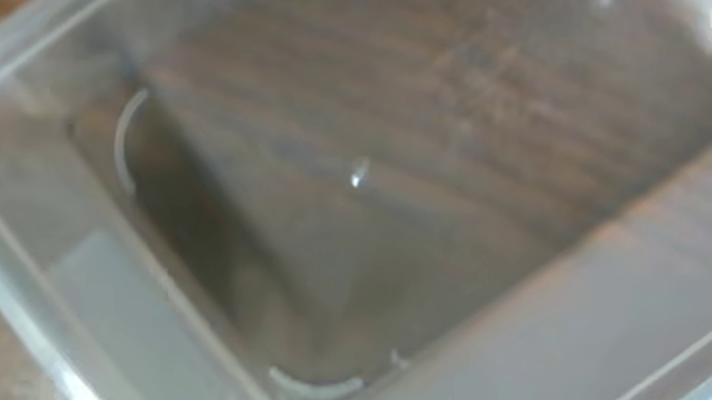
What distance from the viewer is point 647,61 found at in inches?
11.06

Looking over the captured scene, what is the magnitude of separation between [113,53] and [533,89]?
16.6 cm

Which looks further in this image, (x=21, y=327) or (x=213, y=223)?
(x=213, y=223)

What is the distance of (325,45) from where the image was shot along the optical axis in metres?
0.254

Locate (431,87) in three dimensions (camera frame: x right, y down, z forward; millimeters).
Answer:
(29, -45, 264)

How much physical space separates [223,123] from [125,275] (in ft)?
0.230

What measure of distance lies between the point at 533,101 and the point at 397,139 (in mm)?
59

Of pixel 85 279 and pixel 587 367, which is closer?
pixel 85 279

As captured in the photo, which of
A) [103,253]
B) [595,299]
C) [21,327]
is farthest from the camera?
[595,299]

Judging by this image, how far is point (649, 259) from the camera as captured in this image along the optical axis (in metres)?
0.292

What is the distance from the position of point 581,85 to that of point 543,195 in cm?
4.8

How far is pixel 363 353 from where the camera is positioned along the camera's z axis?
0.271 meters

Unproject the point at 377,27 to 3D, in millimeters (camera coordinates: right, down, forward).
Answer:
(8, -67, 257)

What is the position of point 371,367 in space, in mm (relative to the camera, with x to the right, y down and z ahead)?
(6, 71, 272)

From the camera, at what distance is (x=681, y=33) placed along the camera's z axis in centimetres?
28.2

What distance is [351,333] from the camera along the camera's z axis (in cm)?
26.9

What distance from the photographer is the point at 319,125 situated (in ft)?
0.843

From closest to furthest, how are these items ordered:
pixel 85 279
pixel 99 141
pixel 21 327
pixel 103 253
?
pixel 21 327
pixel 85 279
pixel 103 253
pixel 99 141

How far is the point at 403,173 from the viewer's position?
0.266 metres

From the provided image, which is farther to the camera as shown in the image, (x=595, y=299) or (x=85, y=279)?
(x=595, y=299)

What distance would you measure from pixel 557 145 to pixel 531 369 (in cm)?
9.8

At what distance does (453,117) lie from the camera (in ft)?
0.877
